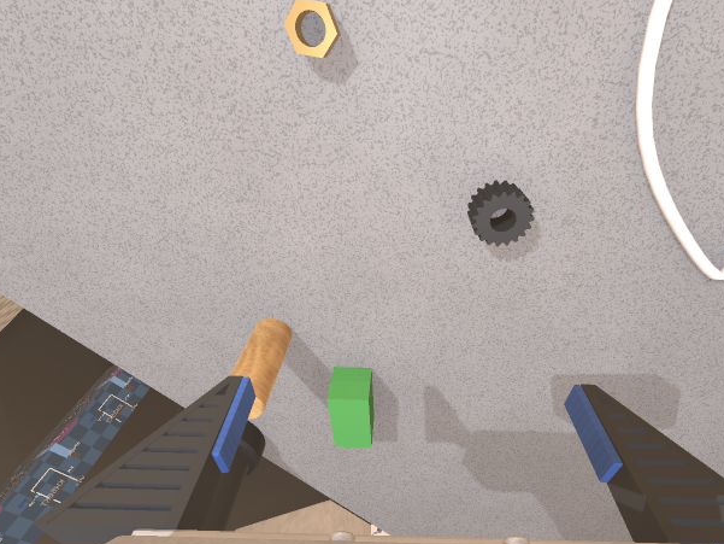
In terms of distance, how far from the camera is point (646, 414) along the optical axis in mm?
267

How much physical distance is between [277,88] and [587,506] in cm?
48.3

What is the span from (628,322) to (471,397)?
0.126m

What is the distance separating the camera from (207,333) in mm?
263

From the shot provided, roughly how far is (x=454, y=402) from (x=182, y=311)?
22.2 centimetres

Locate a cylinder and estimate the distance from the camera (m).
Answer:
(264, 360), 0.218 m

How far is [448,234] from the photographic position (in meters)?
0.195

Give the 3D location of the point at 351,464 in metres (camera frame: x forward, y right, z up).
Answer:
(0.353, -0.009, -0.194)

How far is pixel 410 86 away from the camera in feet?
0.503

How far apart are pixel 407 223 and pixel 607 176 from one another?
0.106 m

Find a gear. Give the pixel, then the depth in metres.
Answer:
[504, 222], 0.178 metres

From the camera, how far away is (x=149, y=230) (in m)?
0.216

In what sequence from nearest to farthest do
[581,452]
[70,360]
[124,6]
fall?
[124,6], [581,452], [70,360]

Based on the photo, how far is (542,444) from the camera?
30.4 centimetres

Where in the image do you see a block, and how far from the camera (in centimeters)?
(352, 407), 25.0 centimeters

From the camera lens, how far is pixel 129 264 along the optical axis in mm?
233

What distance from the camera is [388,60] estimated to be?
14.9 centimetres

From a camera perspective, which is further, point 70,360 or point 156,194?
point 70,360

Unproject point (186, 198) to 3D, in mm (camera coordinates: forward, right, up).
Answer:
(200, -100, 43)

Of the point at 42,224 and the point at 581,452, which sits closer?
the point at 42,224

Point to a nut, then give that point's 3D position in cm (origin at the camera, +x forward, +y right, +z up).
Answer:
(296,31), at (14.0, -2.7, 10.1)
